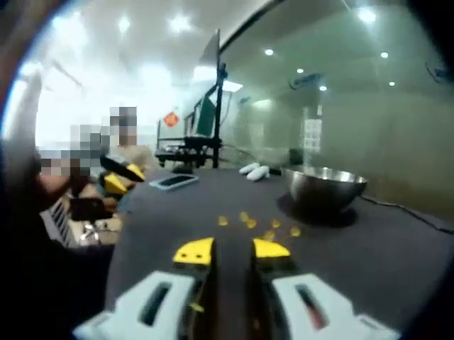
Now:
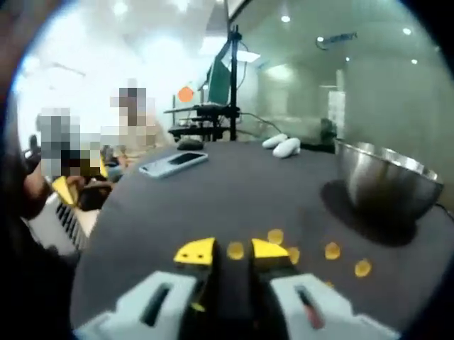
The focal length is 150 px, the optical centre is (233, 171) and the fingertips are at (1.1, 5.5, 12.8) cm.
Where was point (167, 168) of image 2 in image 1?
[166, 186]
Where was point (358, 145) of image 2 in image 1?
[297, 168]
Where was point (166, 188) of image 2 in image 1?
[166, 201]
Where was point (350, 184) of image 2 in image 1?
[292, 194]
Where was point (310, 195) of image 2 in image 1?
[271, 205]
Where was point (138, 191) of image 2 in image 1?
[145, 203]
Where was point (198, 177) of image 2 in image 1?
[191, 195]
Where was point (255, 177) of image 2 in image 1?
[232, 193]
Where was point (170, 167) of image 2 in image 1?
[168, 185]
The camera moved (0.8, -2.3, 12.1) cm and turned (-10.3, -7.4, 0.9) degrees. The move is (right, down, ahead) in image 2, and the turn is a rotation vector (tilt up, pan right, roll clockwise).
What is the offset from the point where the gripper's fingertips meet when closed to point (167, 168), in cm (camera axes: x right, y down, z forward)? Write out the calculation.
In image 1: (166, 186)
Lens distortion: too large to triangulate
Estimated depth ≈ 28.8 cm
Right of the camera ≈ -13.6 cm
Down from the camera ≈ -0.7 cm
Offset = (right, down, depth) - fingertips = (-13.6, -0.7, 28.8) - (1.1, 5.5, 12.8) = (-14.7, -6.2, 16.0) cm
Between the fingers? no
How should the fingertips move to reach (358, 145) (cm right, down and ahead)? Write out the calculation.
In image 1: (297, 168)
Lens distortion: too large to triangulate
Estimated depth ≈ 19.5 cm
Right of the camera ≈ 22.3 cm
Down from the camera ≈ -4.7 cm
Offset = (right, down, depth) - fingertips = (22.3, -4.7, 19.5) - (1.1, 5.5, 12.8) = (21.2, -10.2, 6.7) cm
Between the fingers? no
